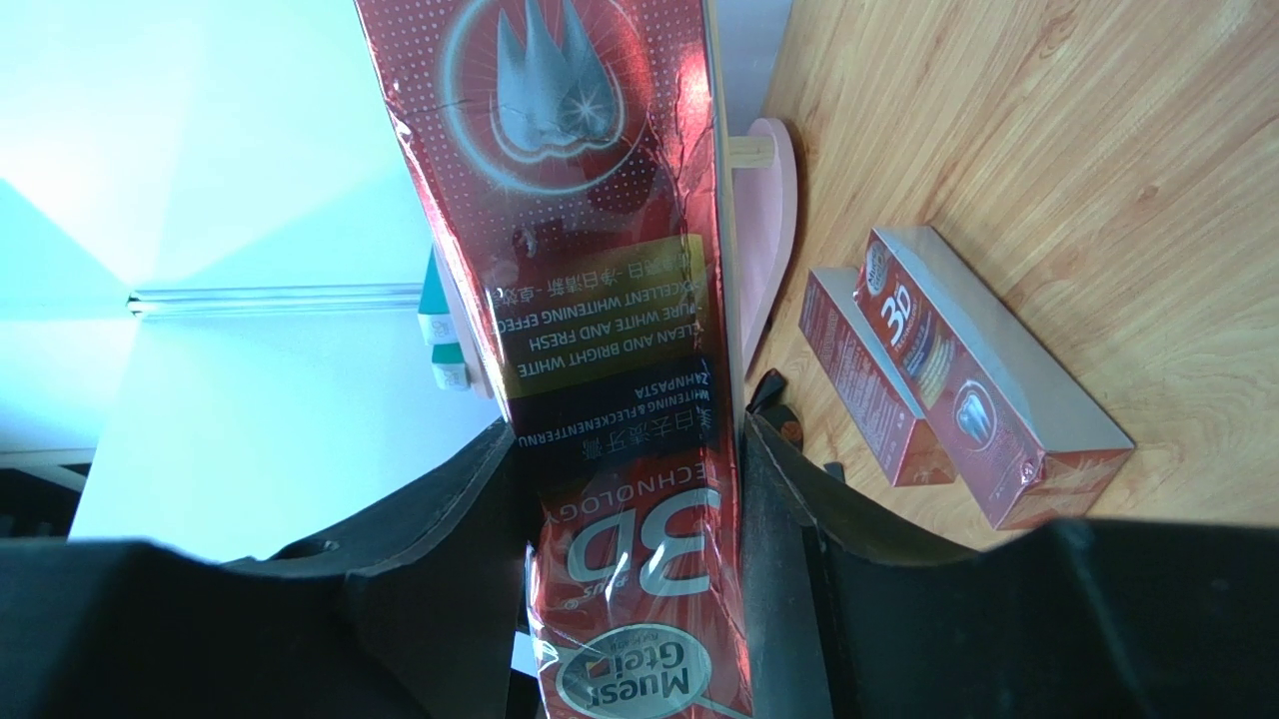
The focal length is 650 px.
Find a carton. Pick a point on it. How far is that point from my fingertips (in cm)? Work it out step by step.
Where the fingertips would meet: at (628, 431), depth ≈ 14.9 cm
Carton: at (1036, 445), depth ≈ 26.9 cm
Forward = object depth - fingertip depth = 26.9 - 14.9 = 12.0 cm
Right of the fingertips ≈ 17.1 cm
Down from the fingertips ≈ 2.0 cm
Distance = sqrt(forward^2 + right^2 + down^2) = sqrt(12.0^2 + 17.1^2 + 2.0^2) = 21.0 cm
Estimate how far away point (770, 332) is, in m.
0.769
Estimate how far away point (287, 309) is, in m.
1.042
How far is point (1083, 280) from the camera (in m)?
0.291
